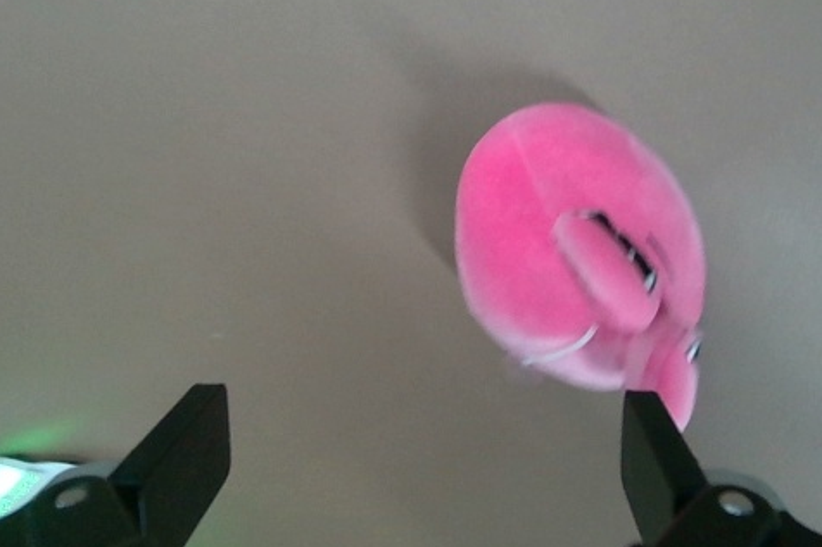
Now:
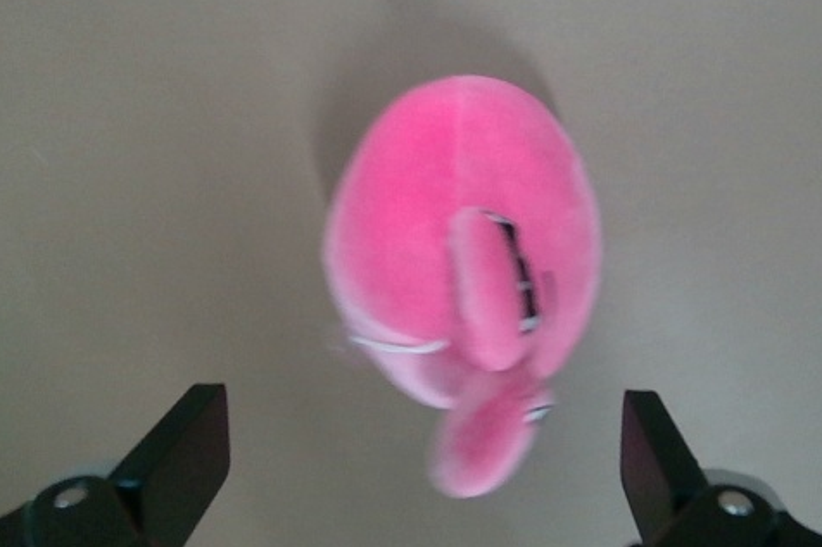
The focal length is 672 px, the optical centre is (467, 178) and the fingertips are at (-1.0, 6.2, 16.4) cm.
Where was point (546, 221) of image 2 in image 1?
[628, 198]
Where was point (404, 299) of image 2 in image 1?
[547, 310]
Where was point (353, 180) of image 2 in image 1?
[463, 238]
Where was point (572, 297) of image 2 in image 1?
[680, 247]
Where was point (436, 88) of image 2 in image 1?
[492, 136]
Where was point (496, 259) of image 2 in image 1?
[601, 245]
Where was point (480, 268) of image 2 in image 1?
[591, 257]
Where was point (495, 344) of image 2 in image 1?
[631, 309]
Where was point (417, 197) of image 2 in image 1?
[518, 227]
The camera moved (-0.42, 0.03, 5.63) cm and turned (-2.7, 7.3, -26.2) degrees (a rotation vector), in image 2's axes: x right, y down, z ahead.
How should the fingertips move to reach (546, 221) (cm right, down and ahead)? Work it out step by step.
Same point in image 1: (628, 198)
Lens distortion: small
Without the rotation = (628, 198) rotated by (2.7, -7.3, 26.2) degrees = (525, 216)
Shift in x = 525 - 546 = -21 px
Pixels from centre = 525 - 467 = 58 px
Depth = (focal length * move right - pixels from centre * move ahead) / shift = (672 * (-0.42) - 58 * 5.63) / (-21) = (-282.24 - 326.54) / (-21) = -608.78 / (-21) = 29.0 cm
Right of the camera = (x - centre x) * depth / focal length = (546 - 467) * 29.0 / 672 = 3.4 cm
Down from the camera = (y - centre y) * depth / focal length = (221 - 178) * 29.0 / 672 = 1.9 cm
From the fingertips = (right, down, depth) - fingertips = (3.4, 1.9, 29.0) - (-1.0, 6.2, 16.4) = (4.4, -4.3, 12.6) cm
Would closing now pinch that exact spot? no
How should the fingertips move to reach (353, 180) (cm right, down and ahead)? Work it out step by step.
Same point in image 1: (463, 238)
Lens distortion: small
Without the rotation = (463, 238) rotated by (2.7, -7.3, 26.2) degrees = (361, 180)
Shift in x = 361 - 353 = 8 px, too small to triangulate
Estimated depth ~ 32.5 cm
Right of the camera = (x - centre x) * depth / focal length = (353 - 467) * 32.5 / 672 = -5.5 cm
Down from the camera = (y - centre y) * depth / focal length = (180 - 178) * 32.5 / 672 = 0.1 cm
From the fingertips = (right, down, depth) - fingertips = (-5.5, 0.1, 32.5) - (-1.0, 6.2, 16.4) = (-4.5, -6.1, 16.1) cm
Would closing now pinch that exact spot? no
